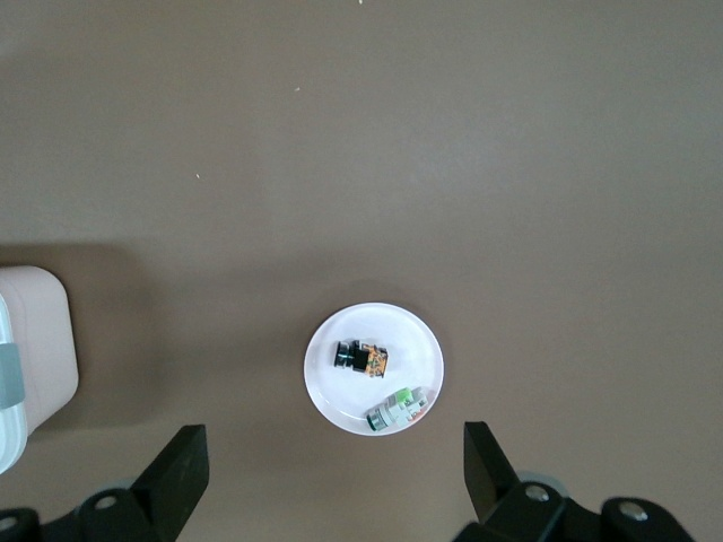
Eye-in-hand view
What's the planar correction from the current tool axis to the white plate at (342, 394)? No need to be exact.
1 centimetre left, 16 centimetres down
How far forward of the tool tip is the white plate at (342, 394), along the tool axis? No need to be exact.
~42 centimetres
